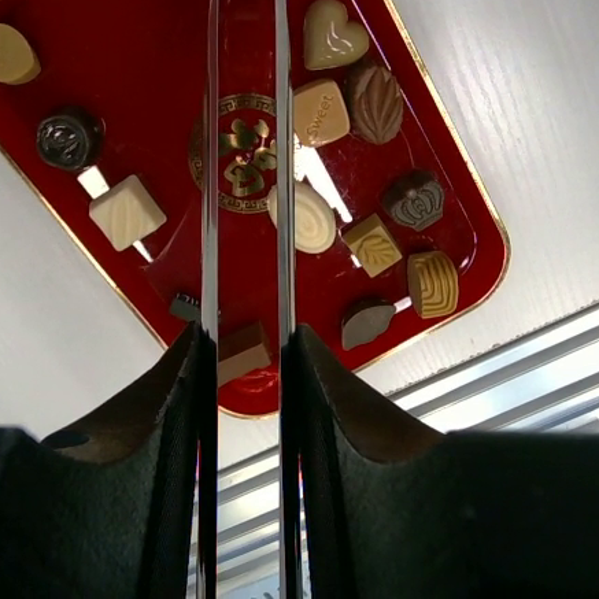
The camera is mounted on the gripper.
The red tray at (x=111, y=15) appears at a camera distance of nine inches.
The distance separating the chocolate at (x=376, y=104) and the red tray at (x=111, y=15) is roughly five inches.
